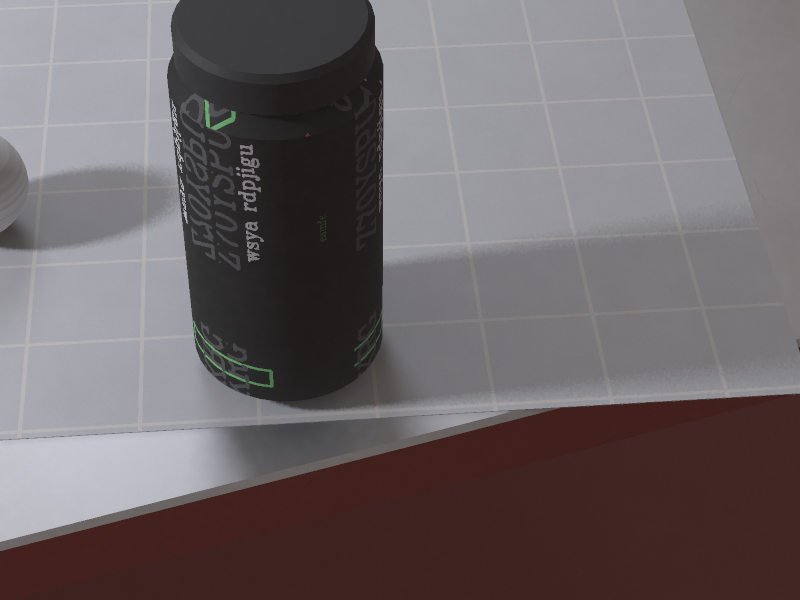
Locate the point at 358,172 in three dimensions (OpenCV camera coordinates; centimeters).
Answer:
(-1.2, -3.8, 53.1)

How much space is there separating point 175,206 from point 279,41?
0.548ft

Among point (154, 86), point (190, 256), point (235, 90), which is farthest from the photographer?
point (154, 86)

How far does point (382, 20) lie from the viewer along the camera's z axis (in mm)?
744

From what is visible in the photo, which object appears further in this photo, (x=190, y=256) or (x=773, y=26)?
(x=773, y=26)

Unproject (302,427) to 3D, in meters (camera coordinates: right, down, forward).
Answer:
(-0.032, 0.042, 0.587)

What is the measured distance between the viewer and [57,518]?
0.56 m

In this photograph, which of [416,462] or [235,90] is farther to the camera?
[416,462]

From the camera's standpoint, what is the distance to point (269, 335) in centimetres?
56.5

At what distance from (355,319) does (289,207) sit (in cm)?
6.1

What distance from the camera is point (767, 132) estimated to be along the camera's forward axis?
0.70 metres

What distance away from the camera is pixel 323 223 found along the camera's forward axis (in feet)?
1.75

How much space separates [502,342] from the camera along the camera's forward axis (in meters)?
0.61

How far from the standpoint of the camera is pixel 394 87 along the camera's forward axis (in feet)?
2.34

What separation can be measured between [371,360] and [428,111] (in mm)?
142

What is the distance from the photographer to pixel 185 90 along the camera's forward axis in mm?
518

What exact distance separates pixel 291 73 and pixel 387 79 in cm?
22.2
